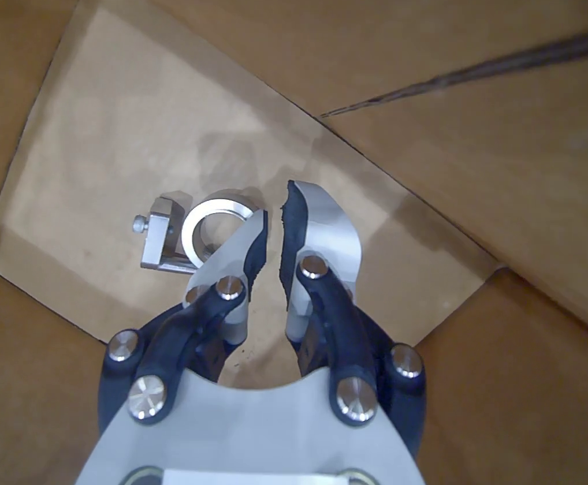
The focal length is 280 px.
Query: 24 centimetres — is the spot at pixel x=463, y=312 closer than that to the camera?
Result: Yes
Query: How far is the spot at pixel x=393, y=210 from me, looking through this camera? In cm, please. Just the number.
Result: 16
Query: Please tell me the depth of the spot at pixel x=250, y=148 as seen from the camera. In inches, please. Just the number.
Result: 6
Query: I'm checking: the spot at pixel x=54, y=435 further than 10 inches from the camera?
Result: No
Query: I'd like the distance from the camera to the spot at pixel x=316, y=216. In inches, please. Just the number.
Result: 4
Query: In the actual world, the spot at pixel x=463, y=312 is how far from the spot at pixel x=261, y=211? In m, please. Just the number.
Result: 0.15
